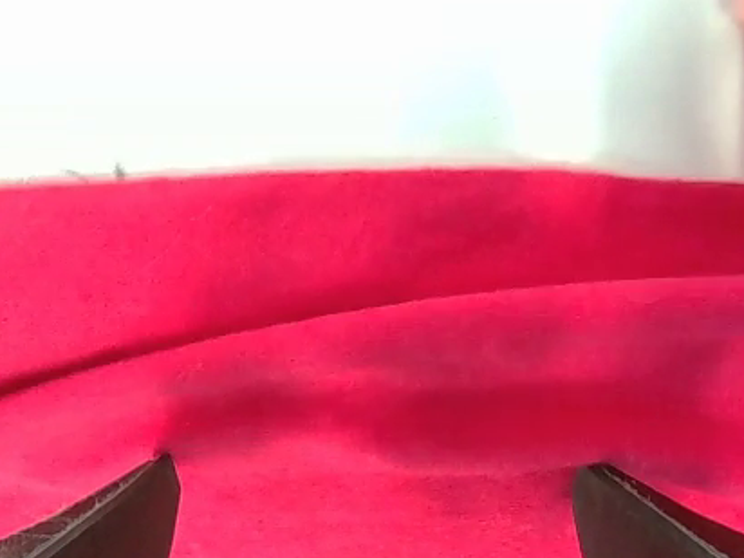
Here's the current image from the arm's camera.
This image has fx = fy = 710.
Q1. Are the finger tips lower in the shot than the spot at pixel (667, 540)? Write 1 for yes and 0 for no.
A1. 0

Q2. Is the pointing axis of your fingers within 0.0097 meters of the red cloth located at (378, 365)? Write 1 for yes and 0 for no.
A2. 0

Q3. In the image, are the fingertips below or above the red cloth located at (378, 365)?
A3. below

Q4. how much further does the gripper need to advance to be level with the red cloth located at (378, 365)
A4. about 0.5 inches

